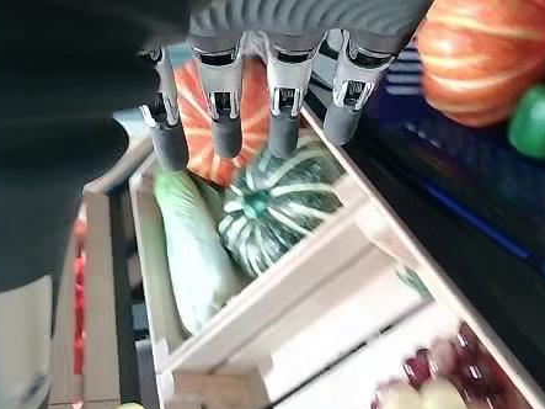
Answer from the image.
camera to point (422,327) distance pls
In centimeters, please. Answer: Approximately 44.6cm.
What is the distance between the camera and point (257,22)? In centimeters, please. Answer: Approximately 9.0cm.
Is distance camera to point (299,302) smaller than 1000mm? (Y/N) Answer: Y.
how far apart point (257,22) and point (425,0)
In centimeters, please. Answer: Approximately 3.7cm.
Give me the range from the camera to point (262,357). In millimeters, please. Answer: Approximately 552mm.
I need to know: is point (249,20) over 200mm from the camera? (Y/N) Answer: N.
